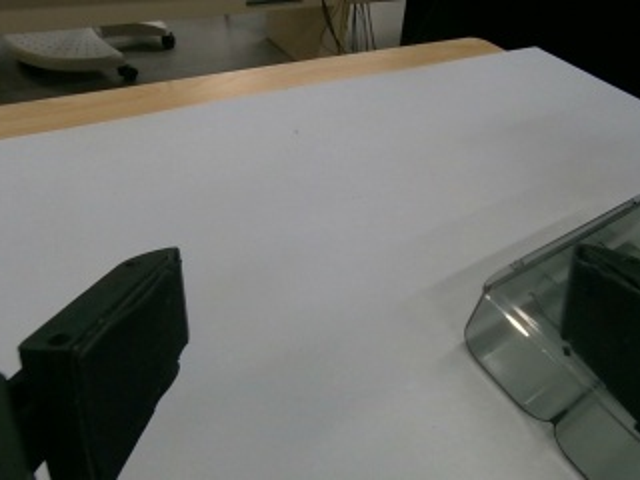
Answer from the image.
From the lens, the box at pixel (525, 321) is about 19.9 cm away.
The point at (427, 161) sits deeper in the scene than the point at (171, 241), by 9.4 cm.
The camera is separated from the point at (11, 119) by 39.2 cm.
